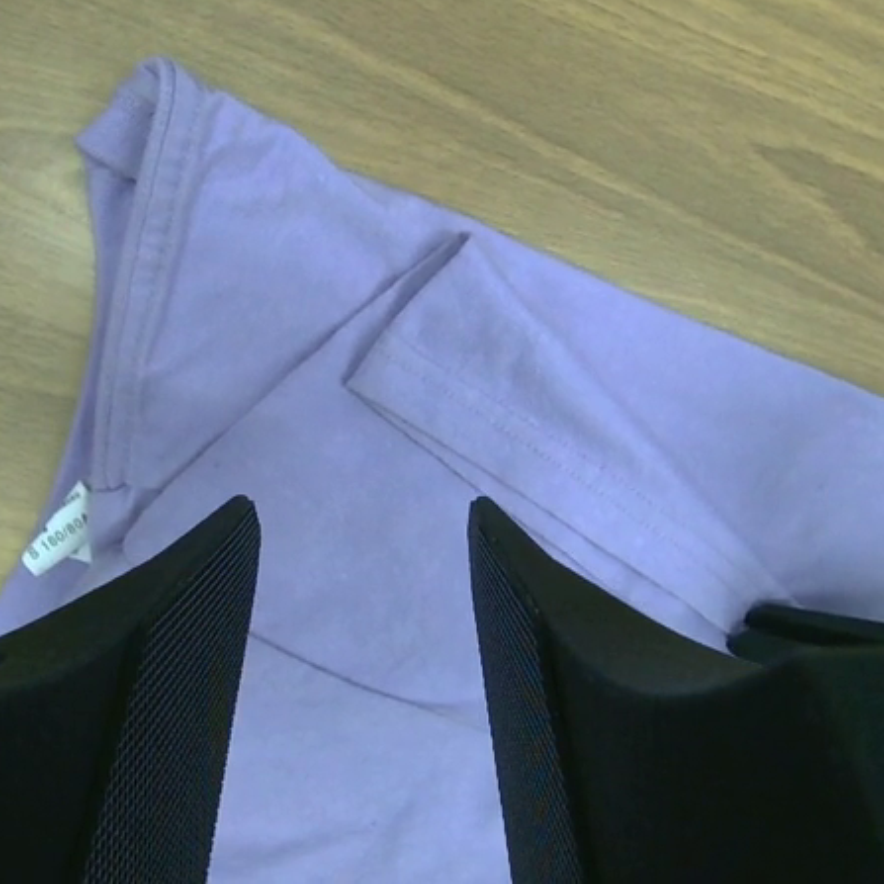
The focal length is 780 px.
If the arm slides the collar at (x=149, y=212) to the left in the image, does that move it toward or away from the folded-in sleeve at (x=544, y=430)? Return JSON.
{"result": "away from"}
To decrease the gap between the folded-in sleeve at (x=544, y=430) and the collar at (x=149, y=212) by moving only the folded-in sleeve at (x=544, y=430), do I sweep it left or right in the image? Return JSON.
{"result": "left"}
Scanning the photo from top to bottom, do you reach the collar at (x=149, y=212) after the folded-in sleeve at (x=544, y=430)? Return JSON.
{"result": "no"}
